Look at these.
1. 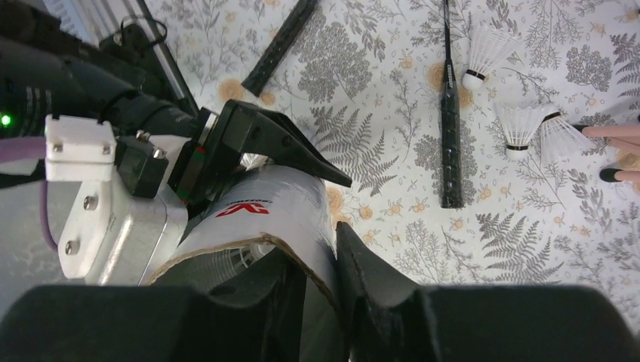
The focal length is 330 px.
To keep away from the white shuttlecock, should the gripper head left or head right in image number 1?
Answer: left
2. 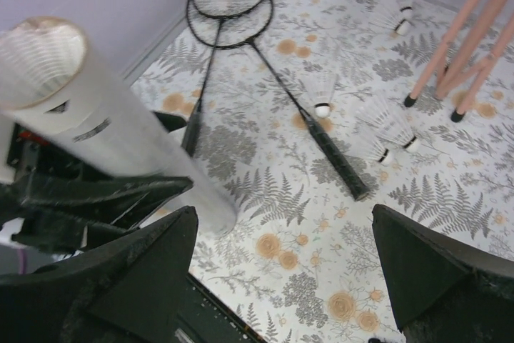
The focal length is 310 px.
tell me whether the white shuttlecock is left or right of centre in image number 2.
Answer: right
